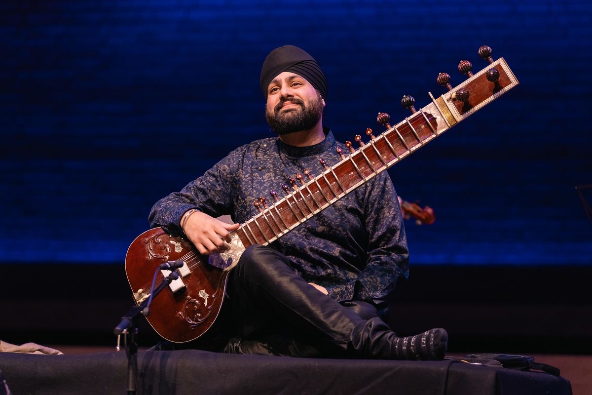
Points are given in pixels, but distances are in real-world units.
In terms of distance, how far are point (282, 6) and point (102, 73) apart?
137 centimetres

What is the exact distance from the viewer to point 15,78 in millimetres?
9914

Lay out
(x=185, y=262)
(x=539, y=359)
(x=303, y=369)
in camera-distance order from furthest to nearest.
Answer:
(x=539, y=359), (x=185, y=262), (x=303, y=369)

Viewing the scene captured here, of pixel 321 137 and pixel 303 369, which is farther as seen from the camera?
pixel 321 137

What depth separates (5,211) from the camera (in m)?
9.94

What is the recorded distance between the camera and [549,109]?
931cm

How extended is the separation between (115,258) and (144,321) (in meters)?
0.80

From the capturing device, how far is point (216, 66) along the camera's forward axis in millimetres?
9758

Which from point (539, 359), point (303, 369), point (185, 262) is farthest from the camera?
point (539, 359)

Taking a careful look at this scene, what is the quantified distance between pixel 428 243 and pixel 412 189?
1.28 ft

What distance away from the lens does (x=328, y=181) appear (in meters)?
5.45

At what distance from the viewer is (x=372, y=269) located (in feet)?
17.7

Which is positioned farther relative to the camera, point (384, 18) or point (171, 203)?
point (384, 18)

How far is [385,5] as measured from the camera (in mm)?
9523

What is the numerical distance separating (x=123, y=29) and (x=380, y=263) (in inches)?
194

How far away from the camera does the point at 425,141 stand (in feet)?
17.5

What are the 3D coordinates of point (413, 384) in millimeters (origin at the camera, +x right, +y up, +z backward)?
(344, -550, -4102)

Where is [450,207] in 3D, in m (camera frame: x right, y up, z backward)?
(1.04, -0.07, -9.43)

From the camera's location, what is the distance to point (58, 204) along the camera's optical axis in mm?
9875

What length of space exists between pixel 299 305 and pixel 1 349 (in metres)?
1.30

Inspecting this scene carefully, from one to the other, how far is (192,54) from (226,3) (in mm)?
425

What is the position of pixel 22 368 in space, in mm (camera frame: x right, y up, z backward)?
(-901, -564, -4605)

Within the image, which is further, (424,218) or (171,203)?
(424,218)
